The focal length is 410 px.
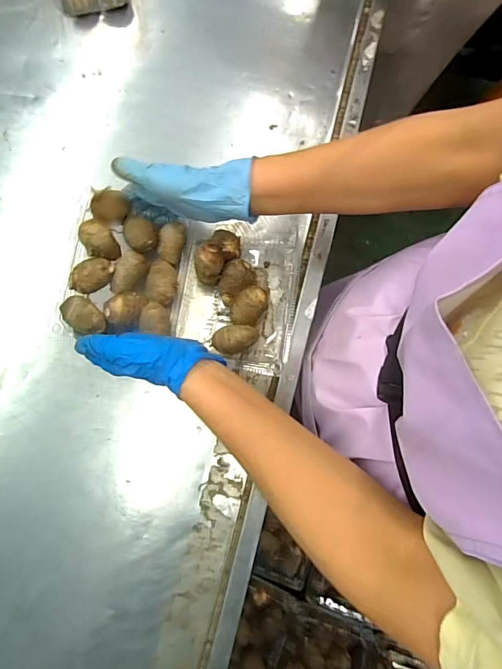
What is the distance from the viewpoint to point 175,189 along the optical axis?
0.38 m

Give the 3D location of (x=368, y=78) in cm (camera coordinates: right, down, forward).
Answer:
(14.8, -33.7, 50.8)

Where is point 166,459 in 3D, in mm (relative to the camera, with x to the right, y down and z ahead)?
(-103, 137, 482)

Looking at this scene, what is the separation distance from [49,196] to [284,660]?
79.7 cm

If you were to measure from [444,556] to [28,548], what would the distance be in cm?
41.3

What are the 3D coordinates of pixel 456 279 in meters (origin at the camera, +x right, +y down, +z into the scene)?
(0.126, -0.039, 0.278)

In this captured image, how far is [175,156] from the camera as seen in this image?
50.9 cm

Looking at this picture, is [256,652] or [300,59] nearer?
[300,59]

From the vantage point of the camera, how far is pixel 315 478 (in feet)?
1.06

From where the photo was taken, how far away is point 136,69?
50.8 cm

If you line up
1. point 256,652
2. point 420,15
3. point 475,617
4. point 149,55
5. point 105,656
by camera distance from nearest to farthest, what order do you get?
point 475,617
point 105,656
point 149,55
point 420,15
point 256,652

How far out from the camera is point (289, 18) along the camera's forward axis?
0.55 metres

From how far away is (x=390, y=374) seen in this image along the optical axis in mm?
370

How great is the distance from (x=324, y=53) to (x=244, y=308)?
1.324 feet

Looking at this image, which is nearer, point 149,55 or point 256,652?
point 149,55

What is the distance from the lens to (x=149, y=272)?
437 millimetres

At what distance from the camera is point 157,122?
0.50 m

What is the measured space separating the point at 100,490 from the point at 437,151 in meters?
0.47

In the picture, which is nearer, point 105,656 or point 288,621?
point 105,656

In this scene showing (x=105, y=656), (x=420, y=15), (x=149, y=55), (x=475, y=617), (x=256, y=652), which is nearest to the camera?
(x=475, y=617)

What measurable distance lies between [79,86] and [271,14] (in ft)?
0.99

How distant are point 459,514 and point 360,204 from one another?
0.25 meters

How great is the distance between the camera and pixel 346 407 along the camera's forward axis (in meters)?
0.40
